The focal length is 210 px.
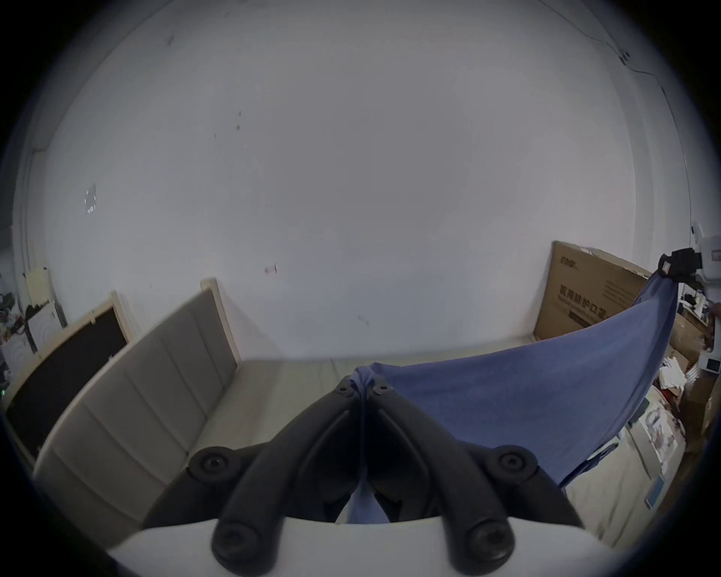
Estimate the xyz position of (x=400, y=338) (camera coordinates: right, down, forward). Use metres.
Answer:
(0.164, 0.201, 0.858)

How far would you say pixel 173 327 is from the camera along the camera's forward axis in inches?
18.77

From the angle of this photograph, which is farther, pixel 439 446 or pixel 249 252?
pixel 249 252

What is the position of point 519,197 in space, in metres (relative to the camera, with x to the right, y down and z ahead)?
(0.645, -0.376, 0.661)

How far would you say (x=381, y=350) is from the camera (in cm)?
87.3

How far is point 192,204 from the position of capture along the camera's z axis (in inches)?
24.73

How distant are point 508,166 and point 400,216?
1.655 feet

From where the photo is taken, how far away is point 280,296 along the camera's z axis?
2.558 ft

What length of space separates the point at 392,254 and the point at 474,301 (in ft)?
1.35

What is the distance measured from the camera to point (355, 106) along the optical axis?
0.54 meters

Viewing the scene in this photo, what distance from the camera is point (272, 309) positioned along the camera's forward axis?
2.614 feet

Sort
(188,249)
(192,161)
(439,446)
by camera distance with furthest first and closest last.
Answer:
(188,249), (192,161), (439,446)

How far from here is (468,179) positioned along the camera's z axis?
2.111ft

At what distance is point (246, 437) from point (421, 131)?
1.14 metres

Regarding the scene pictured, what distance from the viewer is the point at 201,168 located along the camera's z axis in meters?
0.58

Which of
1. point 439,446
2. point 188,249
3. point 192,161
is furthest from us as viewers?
point 188,249

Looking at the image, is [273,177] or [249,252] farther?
[249,252]

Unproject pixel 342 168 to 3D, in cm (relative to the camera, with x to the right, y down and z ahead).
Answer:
(-6.0, -39.8, 62.7)

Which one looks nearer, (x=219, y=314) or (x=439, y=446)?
(x=439, y=446)

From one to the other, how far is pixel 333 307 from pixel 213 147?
787 mm

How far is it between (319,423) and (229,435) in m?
0.70

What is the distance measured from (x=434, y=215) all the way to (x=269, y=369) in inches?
34.61

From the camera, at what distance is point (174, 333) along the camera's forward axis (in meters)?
0.47
